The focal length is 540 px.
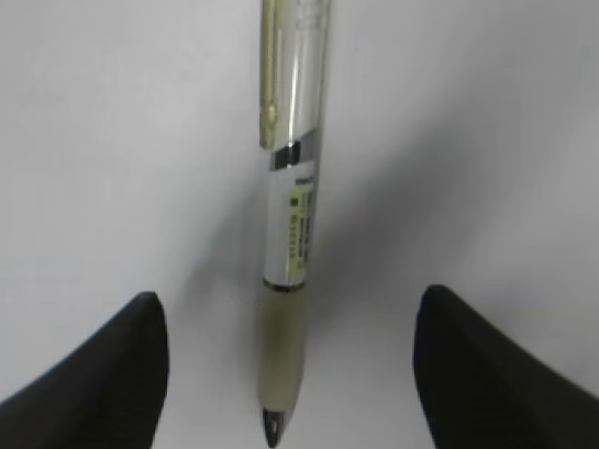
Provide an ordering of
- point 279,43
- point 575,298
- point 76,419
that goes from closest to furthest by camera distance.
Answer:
point 76,419 → point 279,43 → point 575,298

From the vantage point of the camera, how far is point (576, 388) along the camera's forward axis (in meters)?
0.081

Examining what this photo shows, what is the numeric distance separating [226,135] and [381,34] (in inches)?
1.74

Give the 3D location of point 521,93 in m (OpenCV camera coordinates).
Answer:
(0.053, -0.031, 0.128)

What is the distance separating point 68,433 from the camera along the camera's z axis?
72 millimetres

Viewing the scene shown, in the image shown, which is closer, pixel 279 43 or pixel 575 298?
pixel 279 43

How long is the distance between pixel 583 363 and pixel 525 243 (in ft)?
0.132

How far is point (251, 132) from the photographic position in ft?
0.438

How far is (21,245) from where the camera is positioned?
0.147 m

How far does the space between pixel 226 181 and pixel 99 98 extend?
37 mm

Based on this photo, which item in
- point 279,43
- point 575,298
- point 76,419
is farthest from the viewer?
point 575,298

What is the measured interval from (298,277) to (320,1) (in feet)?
0.216

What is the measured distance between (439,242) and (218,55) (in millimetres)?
73

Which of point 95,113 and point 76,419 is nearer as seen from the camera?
point 76,419

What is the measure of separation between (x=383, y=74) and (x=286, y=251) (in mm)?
49

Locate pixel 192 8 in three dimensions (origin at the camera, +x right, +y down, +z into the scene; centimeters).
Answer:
(-2.5, -5.1, 12.6)

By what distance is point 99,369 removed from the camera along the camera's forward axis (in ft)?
0.282

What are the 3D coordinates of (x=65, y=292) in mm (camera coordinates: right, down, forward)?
(-65, 19, 151)

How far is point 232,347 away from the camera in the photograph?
154 millimetres

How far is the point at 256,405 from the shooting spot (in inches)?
6.30

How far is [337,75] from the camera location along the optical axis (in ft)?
0.424

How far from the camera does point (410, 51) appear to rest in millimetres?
126
